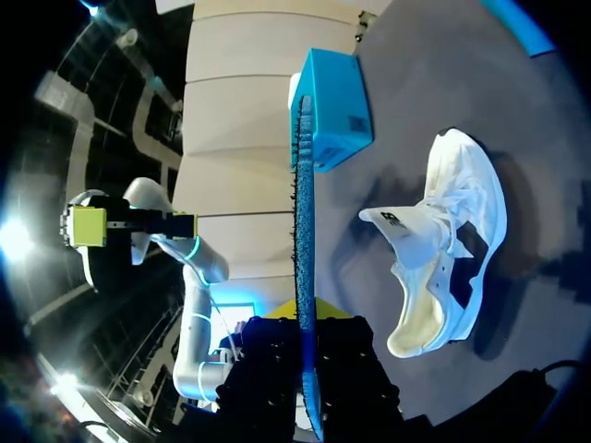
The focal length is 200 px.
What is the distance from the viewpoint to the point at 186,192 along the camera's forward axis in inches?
60.58

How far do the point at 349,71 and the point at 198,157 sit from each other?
1.797 meters

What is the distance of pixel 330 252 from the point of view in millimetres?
774

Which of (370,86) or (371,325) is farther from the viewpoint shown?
(371,325)

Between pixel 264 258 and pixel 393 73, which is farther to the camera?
pixel 264 258

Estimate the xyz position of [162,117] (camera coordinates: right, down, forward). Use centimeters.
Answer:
(-428.6, -321.1, 380.1)

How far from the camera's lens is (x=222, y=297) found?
1880mm

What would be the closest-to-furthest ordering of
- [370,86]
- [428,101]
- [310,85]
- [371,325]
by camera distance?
[428,101] < [370,86] < [371,325] < [310,85]

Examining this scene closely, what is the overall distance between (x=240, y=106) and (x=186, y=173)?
0.844m

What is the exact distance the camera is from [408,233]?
142 mm

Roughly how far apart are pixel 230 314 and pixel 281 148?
183.2cm

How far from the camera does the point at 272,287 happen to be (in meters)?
2.015

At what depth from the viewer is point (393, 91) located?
0.995 feet

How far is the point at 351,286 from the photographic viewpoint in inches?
23.07

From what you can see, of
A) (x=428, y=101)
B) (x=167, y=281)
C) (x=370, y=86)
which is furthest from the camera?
(x=167, y=281)

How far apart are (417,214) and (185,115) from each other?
7.232 ft

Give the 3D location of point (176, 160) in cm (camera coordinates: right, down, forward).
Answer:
(-425.2, -217.0, 497.6)

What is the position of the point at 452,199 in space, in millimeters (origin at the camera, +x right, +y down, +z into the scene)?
(141, -27, 150)

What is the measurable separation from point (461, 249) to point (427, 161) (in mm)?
179

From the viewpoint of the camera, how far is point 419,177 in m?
0.290

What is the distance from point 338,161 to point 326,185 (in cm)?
18.0

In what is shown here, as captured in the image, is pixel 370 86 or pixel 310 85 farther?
pixel 310 85

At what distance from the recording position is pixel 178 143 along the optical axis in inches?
190.87
